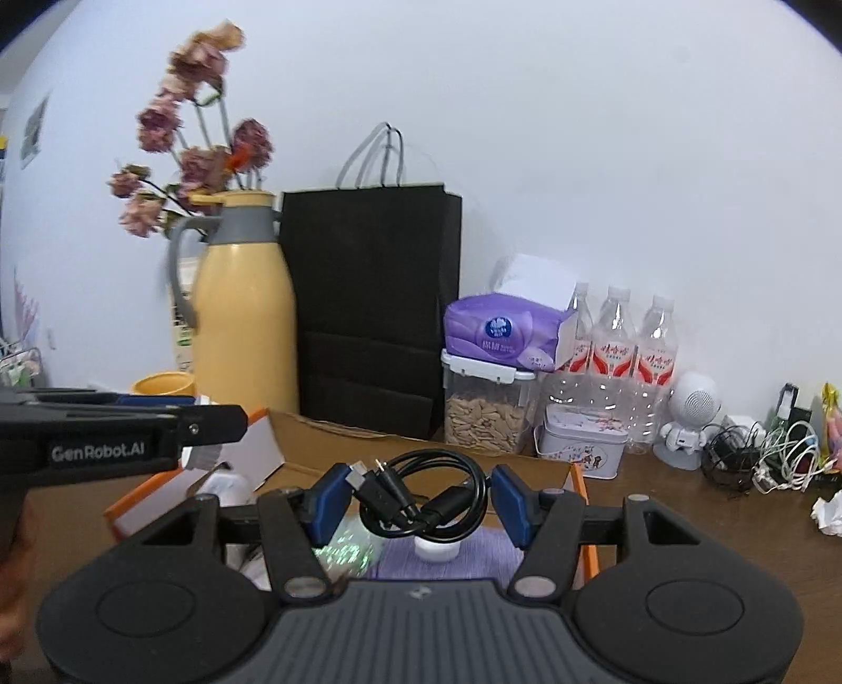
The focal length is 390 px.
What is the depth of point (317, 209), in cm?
48.9
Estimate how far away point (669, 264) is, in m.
0.461
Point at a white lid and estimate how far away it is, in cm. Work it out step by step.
Location: (498, 373)
Edges: (441, 359), (527, 381)
Size in the image = √((527 - 441)² + (381 - 359)²) = 89 px
Real size ≈ 10.6 cm
Depth = focal length × real size / size in the image = 390 × 10.6 / 89 = 46.4 cm
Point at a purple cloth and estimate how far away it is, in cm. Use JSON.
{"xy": [487, 554], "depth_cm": 23.4}
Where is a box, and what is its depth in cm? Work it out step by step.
Location: (489, 400)
Edges: (444, 396), (534, 415)
Size in the image = √((534 - 444)² + (415 - 396)²) = 92 px
Real size ≈ 11.2 cm
Depth = focal length × real size / size in the image = 390 × 11.2 / 92 = 47.5 cm
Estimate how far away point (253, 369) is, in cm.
42.4
